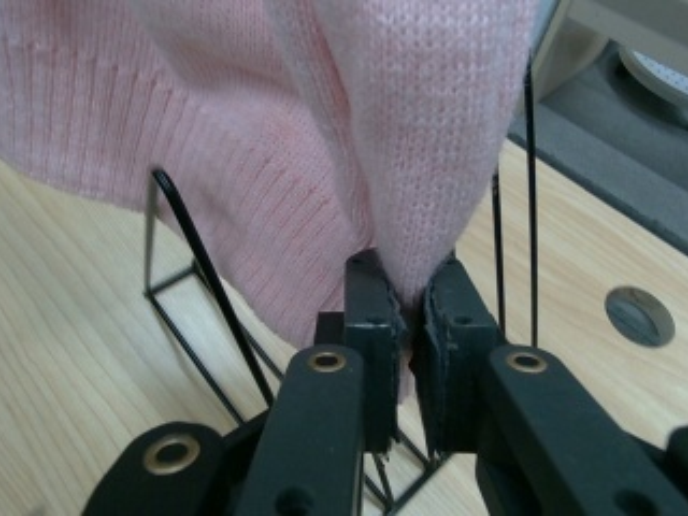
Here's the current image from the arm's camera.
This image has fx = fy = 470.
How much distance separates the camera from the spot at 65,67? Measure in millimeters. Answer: 141mm
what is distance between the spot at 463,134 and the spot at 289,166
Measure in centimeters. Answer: 7.2cm
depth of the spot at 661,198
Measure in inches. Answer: 49.8in
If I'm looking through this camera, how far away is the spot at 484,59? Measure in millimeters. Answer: 66mm
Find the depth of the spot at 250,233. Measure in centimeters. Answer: 15.7cm
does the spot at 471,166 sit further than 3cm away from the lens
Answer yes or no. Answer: Yes
